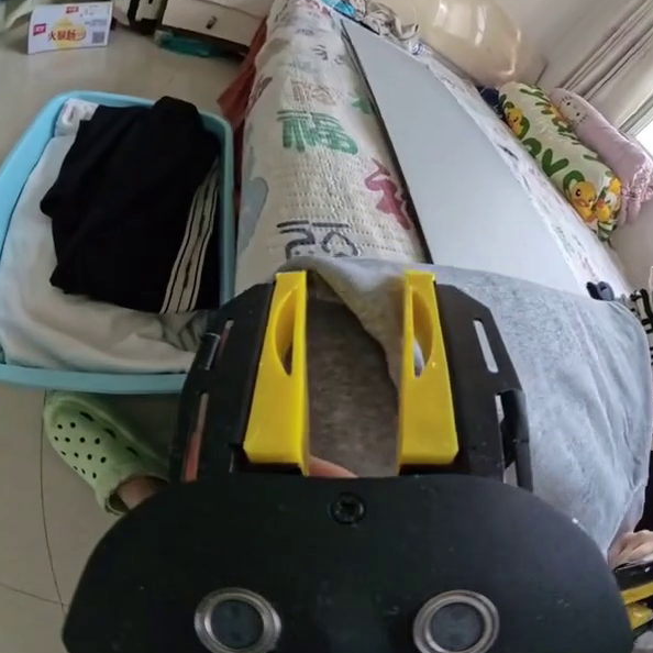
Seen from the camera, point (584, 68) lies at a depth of 192.9 centimeters.
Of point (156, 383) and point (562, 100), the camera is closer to point (156, 383).
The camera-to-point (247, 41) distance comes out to 174.1 centimeters.
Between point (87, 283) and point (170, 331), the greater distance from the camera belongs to point (170, 331).
